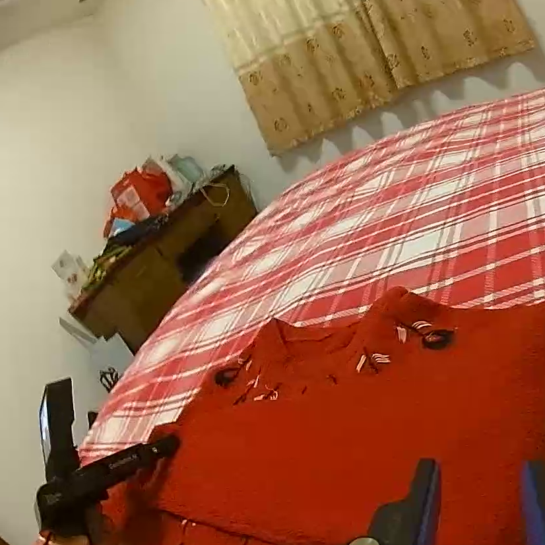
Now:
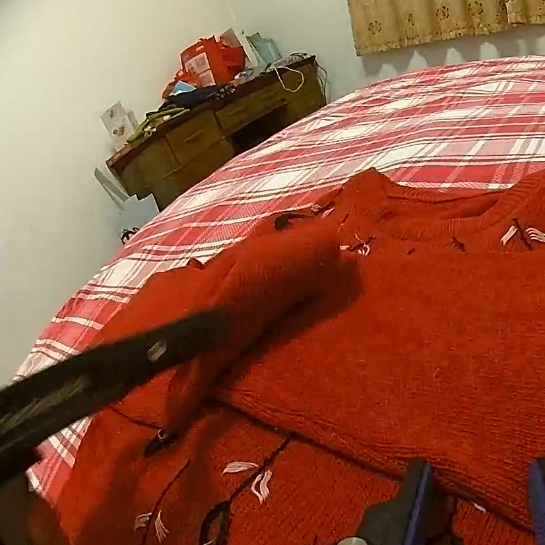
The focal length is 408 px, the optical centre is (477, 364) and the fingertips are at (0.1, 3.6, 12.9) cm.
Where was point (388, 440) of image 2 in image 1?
[308, 530]
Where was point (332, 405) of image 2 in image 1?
[269, 511]
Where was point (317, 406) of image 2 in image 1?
[260, 514]
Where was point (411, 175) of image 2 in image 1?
[305, 312]
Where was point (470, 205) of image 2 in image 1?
[341, 338]
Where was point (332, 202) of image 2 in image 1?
[250, 355]
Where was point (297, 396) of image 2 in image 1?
[246, 508]
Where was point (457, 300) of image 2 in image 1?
[333, 423]
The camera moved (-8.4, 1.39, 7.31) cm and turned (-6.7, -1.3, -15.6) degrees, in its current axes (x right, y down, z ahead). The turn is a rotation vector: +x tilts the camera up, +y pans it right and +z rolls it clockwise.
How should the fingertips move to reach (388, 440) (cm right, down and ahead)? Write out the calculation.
Same point in image 1: (308, 530)
Lens distortion: too large to triangulate
Depth by eye ≈ 12.9 cm
Right of the camera = (x − centre x) × depth ÷ focal length = (388 − 477) × 12.9 ÷ 408 = -2.8 cm
Down from the camera = (y − centre y) × depth ÷ focal length = (440 − 364) × 12.9 ÷ 408 = 2.4 cm
Offset = (right, down, depth) − fingertips = (-2.8, 2.4, 12.9) − (0.1, 3.6, 12.9) = (-2.9, -1.2, 0.0) cm
Would closing now pinch that exact spot? maybe
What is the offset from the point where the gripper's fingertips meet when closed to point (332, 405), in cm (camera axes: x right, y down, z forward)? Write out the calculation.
Same point in image 1: (269, 511)
Lens distortion: too large to triangulate
Depth by eye ≈ 14.3 cm
Right of the camera ≈ -5.3 cm
Down from the camera ≈ 1.5 cm
Offset = (right, down, depth) − fingertips = (-5.3, 1.5, 14.3) − (0.1, 3.6, 12.9) = (-5.4, -2.1, 1.4) cm
Would closing now pinch that exact spot? no
